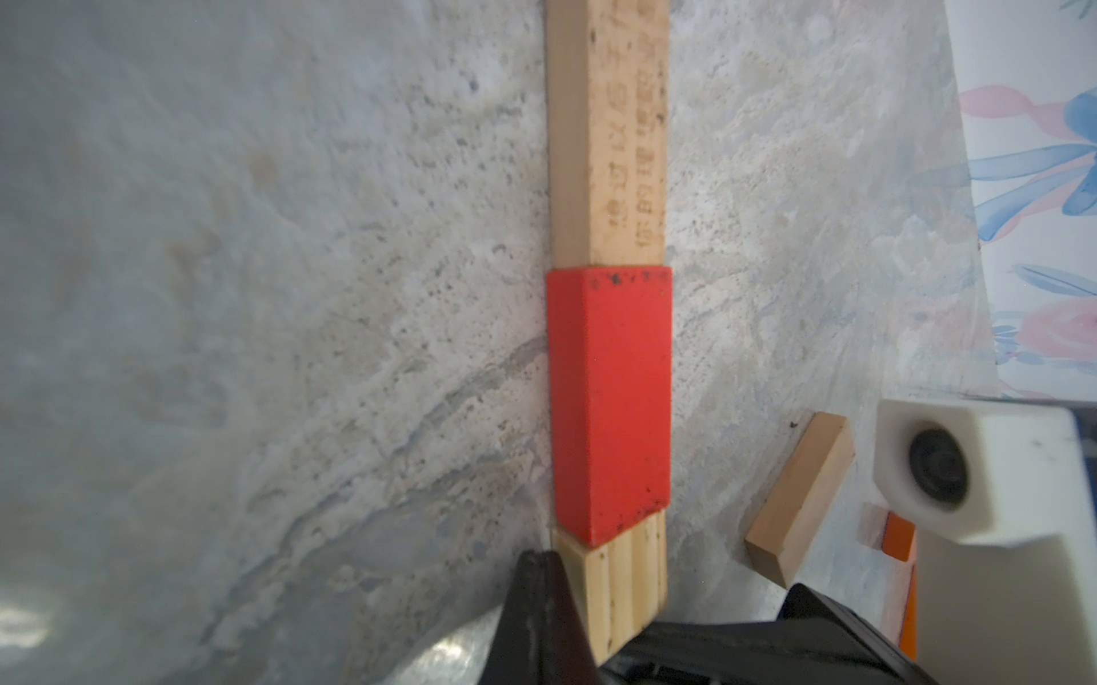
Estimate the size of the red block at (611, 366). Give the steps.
True span ≈ 5.8 cm
Endpoints: (609, 267), (615, 535)
Span in the image = √((615 - 609)² + (535 - 267)²) = 268 px
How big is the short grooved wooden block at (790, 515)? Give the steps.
True span ≈ 7.6 cm
Endpoints: (761, 574), (840, 416)
Span in the image = √((840 - 761)² + (574 - 416)²) = 177 px
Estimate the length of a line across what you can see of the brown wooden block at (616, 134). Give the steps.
True span ≈ 2.6 cm
Endpoints: (548, 134), (665, 134)
Span in the image = 665 - 548 = 117 px
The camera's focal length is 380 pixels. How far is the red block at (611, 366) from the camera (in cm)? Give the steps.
Distance = focal length · true span / span in the image = 380 · 5.8 / 268 = 8.2 cm
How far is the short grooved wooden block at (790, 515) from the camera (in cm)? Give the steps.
Distance = focal length · true span / span in the image = 380 · 7.6 / 177 = 16.3 cm
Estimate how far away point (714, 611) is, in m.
0.15
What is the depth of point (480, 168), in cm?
7.8
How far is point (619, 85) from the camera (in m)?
0.08
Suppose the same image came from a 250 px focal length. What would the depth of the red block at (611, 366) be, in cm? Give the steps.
Distance = focal length · true span / span in the image = 250 · 5.8 / 268 = 5.4 cm
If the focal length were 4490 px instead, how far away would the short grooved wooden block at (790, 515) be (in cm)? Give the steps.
Distance = focal length · true span / span in the image = 4490 · 7.6 / 177 = 192.8 cm
